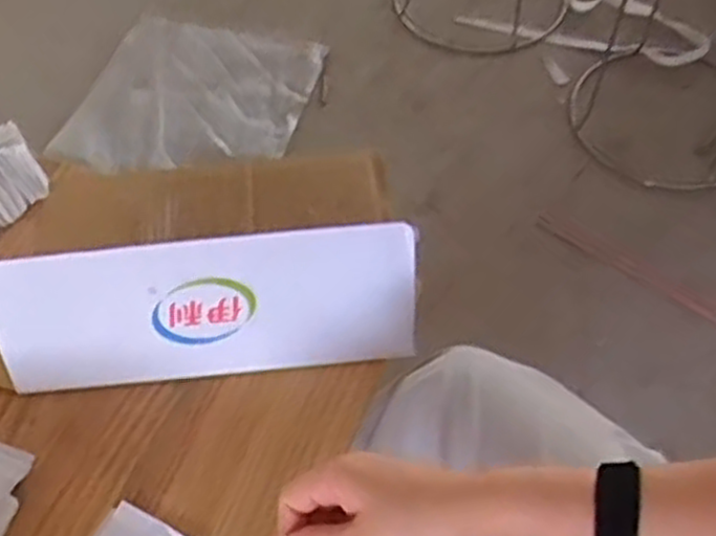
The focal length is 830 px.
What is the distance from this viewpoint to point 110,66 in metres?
1.653

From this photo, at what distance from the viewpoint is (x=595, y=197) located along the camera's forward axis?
1467 millimetres

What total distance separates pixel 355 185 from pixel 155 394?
0.933 ft

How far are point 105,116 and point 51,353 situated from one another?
102.7cm

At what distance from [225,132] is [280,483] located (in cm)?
102.9

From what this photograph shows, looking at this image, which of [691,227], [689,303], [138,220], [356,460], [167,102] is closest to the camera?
[356,460]

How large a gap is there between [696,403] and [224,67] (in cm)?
106.7

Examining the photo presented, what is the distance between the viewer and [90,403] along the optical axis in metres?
0.664

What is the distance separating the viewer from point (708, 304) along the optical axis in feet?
4.165

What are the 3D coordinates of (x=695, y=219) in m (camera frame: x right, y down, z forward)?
(0.571, -0.080, 1.449)

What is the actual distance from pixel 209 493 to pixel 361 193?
1.096 ft

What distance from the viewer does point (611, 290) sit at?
1315mm

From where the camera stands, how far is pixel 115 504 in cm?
61.8

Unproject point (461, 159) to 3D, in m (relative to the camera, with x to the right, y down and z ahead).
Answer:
(0.183, -0.192, 1.511)

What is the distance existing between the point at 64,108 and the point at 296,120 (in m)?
0.493

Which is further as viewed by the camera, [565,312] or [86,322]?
[565,312]

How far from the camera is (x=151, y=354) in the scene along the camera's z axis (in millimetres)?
662

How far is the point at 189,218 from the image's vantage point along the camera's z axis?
0.748 meters

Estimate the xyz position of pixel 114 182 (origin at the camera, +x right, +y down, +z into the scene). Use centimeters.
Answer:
(-24.1, -8.4, 81.4)

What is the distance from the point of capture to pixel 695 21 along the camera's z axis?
1.531 m

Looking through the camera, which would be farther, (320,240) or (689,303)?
(689,303)

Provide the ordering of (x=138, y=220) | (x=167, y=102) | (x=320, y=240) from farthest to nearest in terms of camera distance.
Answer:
(x=167, y=102), (x=138, y=220), (x=320, y=240)
